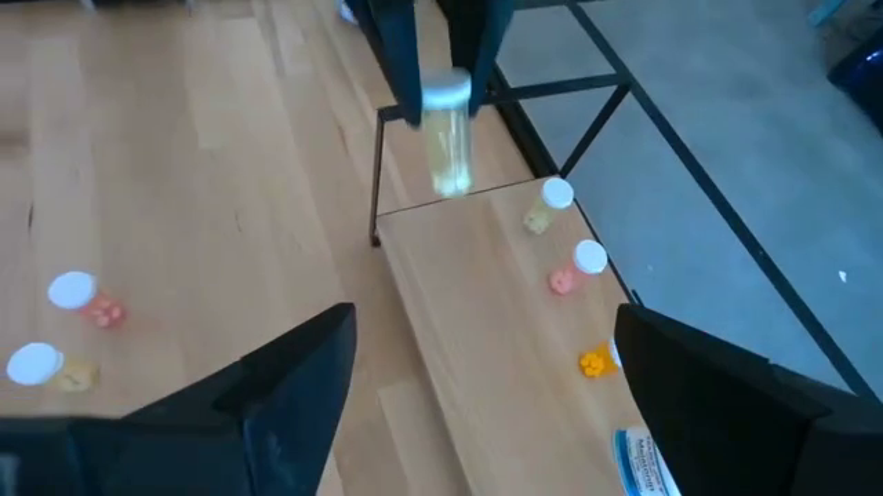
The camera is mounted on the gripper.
est. length of the small medicine bottle @ (446, 87): 0.07m
breadth of the small medicine bottle @ (446, 87): 0.02m
front-most of the pink bottle @ (587, 263), the small medicine bottle @ (446, 87): the small medicine bottle
